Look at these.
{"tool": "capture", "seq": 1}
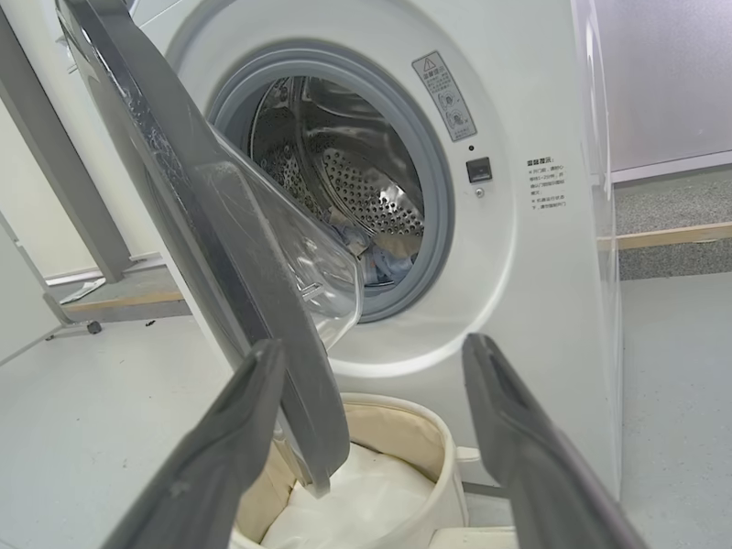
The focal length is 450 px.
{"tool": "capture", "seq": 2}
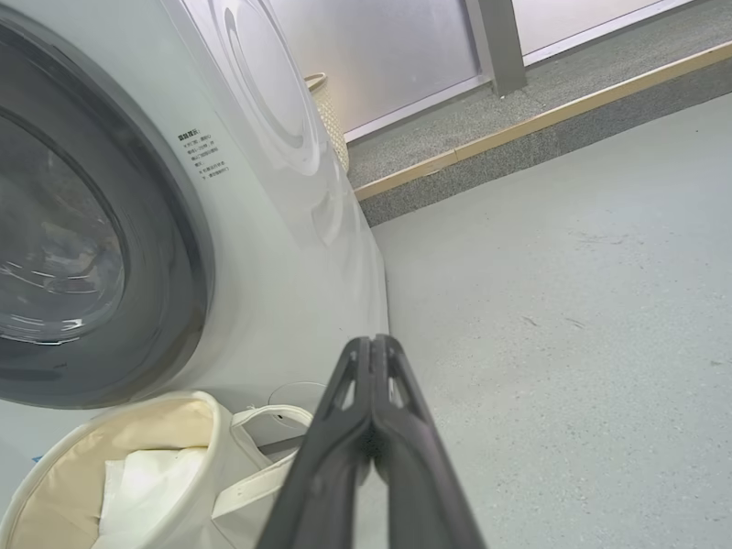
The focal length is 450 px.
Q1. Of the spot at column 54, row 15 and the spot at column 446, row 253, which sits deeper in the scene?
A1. the spot at column 446, row 253

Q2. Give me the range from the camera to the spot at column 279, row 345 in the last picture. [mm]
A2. 585 millimetres

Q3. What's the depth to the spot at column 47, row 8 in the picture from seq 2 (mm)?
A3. 371 millimetres

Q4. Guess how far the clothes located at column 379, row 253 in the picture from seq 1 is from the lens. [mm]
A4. 659 millimetres

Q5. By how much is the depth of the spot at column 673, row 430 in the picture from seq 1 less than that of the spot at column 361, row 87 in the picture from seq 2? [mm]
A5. 705 millimetres

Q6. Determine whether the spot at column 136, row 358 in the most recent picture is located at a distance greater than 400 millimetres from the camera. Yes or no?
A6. yes

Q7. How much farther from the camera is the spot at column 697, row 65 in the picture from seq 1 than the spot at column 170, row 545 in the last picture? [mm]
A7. 666 millimetres

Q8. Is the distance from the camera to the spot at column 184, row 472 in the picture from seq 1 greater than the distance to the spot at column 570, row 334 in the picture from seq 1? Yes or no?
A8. no

